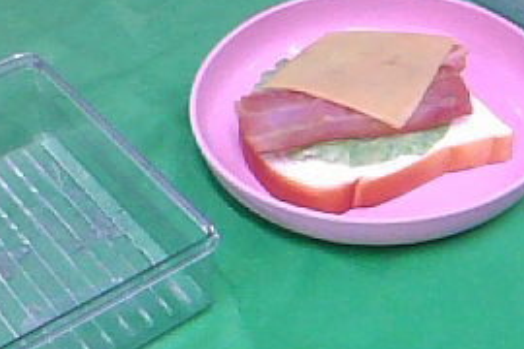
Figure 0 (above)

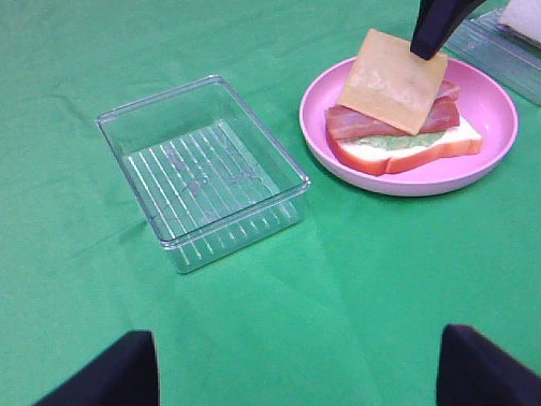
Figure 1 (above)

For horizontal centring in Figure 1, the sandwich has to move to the left.
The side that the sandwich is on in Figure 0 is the right.
